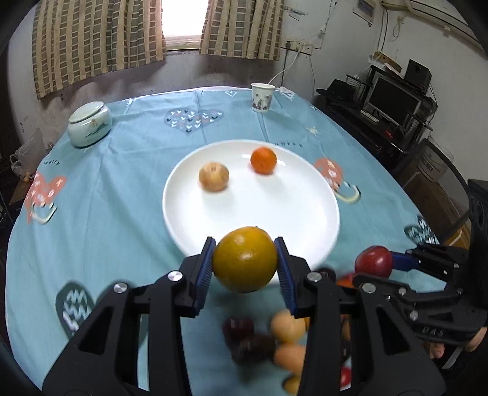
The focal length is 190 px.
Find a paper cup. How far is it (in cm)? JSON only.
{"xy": [262, 97], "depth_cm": 49.2}
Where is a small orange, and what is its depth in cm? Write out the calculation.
Location: (263, 160)
Edge pixels: (262, 174), (265, 146)
Apparent size = √((265 - 262)² + (174 - 146)²) = 28 px
Actual size ≈ 4.8 cm
Depth = focal length · actual size / apparent size = 190 · 4.8 / 28 = 32.6 cm
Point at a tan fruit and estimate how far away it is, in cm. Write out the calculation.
Location: (213, 177)
Edge pixels: (198, 177), (229, 177)
Apparent size = 229 - 198 = 31 px
Actual size ≈ 4.7 cm
Depth = focal length · actual size / apparent size = 190 · 4.7 / 31 = 28.8 cm
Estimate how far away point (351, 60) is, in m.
1.016
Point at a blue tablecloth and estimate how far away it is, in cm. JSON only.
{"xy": [122, 171], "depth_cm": 29.8}
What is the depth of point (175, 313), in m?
0.057
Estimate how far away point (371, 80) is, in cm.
105.5
